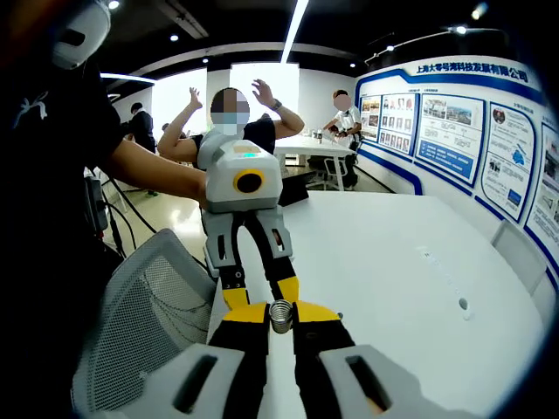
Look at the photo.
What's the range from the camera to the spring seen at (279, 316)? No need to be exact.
11 centimeters.
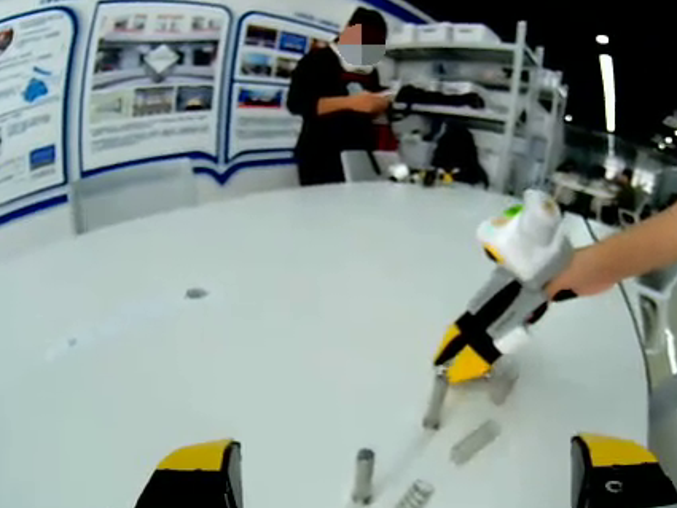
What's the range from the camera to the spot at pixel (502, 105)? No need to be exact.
221 centimeters.
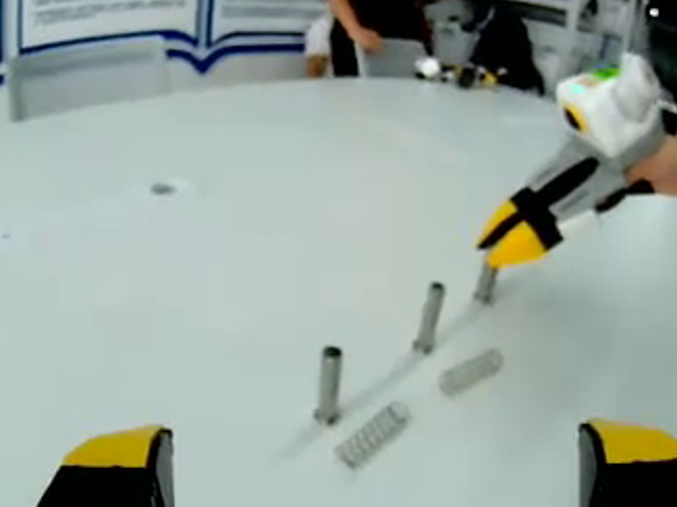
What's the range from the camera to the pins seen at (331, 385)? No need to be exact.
24 centimeters.
